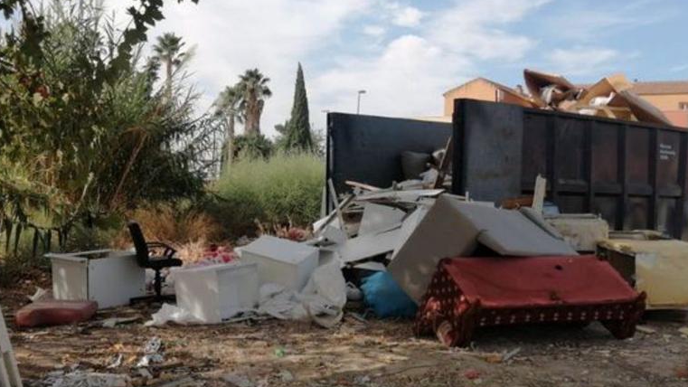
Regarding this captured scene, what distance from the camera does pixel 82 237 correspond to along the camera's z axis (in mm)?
10293

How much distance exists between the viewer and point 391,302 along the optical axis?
686cm

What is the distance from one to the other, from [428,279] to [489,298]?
709 mm

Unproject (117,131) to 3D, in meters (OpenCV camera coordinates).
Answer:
(-3.30, -0.90, 11.11)

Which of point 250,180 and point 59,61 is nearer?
point 59,61

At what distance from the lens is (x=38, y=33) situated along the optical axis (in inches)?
187

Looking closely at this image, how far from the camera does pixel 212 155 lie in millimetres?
13186

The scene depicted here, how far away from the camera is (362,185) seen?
9044 millimetres

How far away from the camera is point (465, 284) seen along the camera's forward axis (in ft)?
18.7

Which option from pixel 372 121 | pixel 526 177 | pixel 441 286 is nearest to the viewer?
pixel 441 286

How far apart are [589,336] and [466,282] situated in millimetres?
1288

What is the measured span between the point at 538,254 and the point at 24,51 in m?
3.96

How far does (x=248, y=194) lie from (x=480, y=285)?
8.92 meters

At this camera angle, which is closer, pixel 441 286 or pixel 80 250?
pixel 441 286

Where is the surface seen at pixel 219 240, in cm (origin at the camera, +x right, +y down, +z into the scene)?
(-201, 75, 1233)

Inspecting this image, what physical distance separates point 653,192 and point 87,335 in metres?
6.50

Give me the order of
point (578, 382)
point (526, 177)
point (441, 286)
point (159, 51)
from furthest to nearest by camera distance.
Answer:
point (159, 51) > point (526, 177) > point (441, 286) > point (578, 382)

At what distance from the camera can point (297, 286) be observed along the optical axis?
730 cm

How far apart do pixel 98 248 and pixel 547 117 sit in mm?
5932

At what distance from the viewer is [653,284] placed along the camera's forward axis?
6906 millimetres

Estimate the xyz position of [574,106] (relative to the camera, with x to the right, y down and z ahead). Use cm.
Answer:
(288, -109, 998)

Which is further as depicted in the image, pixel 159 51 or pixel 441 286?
pixel 159 51

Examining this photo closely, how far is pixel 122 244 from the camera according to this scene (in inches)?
425
